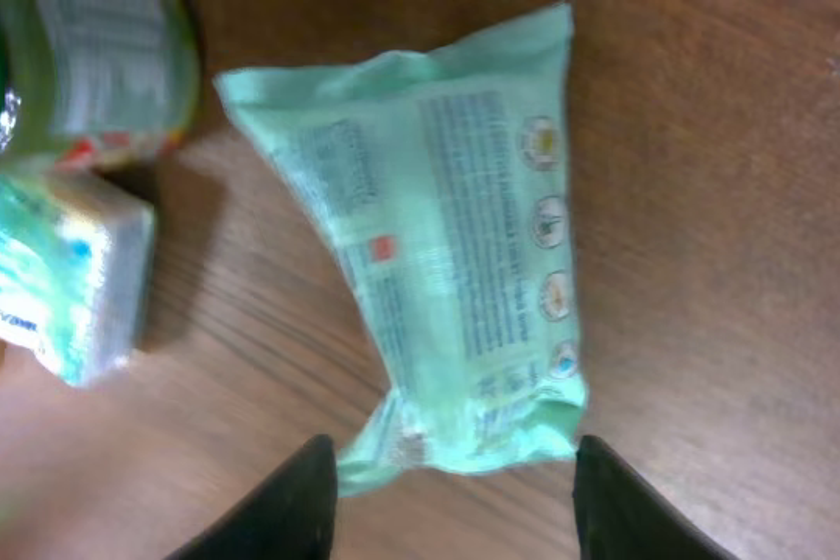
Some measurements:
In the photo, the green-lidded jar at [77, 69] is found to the left of the gripper.
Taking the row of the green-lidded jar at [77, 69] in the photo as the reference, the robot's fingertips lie below it.
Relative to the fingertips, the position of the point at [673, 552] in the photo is lower.
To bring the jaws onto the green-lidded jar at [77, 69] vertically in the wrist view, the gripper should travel 3 inches up.
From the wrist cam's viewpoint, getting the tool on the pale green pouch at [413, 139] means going up.
